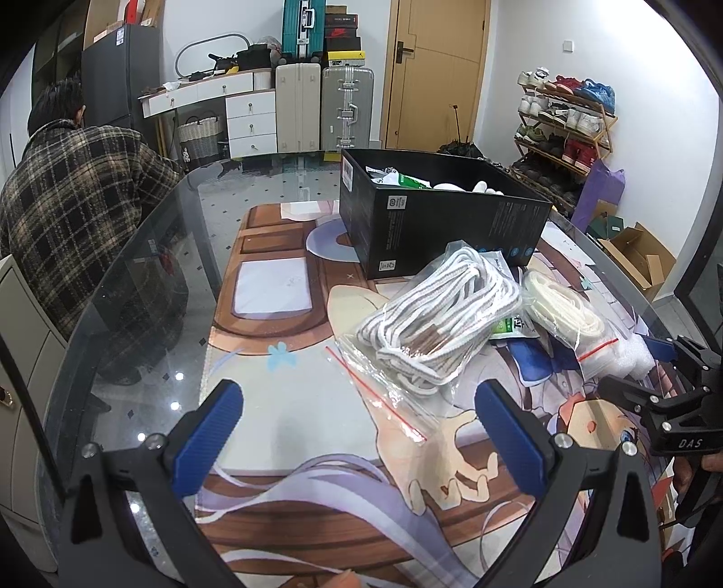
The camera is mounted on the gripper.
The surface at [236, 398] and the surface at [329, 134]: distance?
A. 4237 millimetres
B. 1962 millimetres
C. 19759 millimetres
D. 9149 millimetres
B
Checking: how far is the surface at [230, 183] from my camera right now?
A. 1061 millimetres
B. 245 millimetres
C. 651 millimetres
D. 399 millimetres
D
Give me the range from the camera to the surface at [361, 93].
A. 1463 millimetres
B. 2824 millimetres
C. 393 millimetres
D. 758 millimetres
A
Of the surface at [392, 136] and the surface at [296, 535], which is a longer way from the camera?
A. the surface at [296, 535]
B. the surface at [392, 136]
B
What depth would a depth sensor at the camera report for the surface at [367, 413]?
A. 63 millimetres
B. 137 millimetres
B
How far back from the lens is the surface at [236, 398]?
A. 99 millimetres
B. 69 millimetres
A
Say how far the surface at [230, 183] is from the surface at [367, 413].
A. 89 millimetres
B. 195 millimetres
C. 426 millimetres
C
